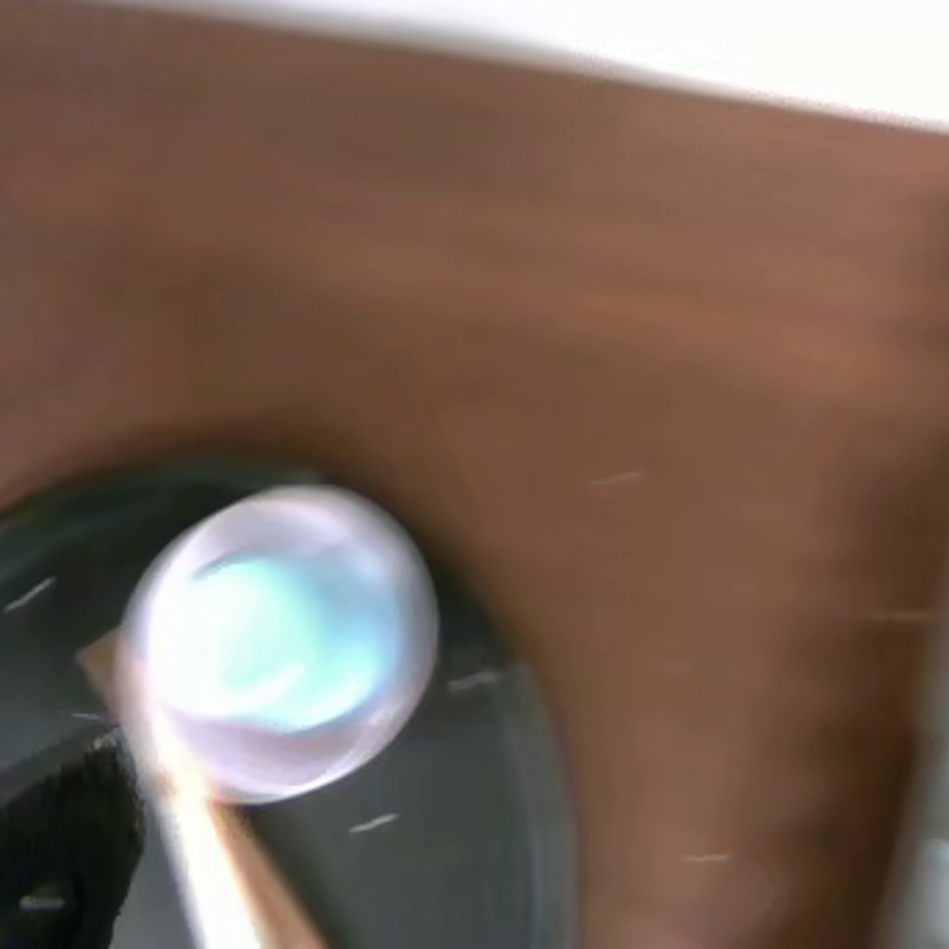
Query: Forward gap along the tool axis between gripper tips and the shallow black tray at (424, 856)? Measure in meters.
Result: 0.196m
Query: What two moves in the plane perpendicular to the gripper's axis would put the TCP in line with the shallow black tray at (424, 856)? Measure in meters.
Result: 0.059m left and 0.238m down
